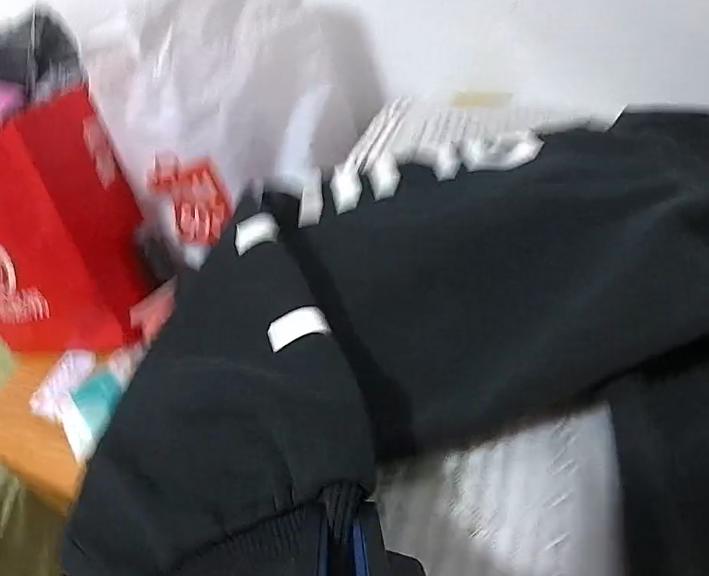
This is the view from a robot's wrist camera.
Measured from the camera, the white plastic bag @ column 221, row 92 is 0.355 metres away.
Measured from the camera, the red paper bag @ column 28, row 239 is 0.366 metres away.
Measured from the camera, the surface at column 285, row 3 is 0.347 metres away.
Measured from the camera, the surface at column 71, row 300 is 0.413 metres away.
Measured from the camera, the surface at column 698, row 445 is 0.126 metres away.
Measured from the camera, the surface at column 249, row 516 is 0.133 metres away.
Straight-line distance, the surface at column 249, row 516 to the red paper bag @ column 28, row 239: 0.377 metres.
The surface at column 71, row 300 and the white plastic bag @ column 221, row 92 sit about 0.247 metres from each other.
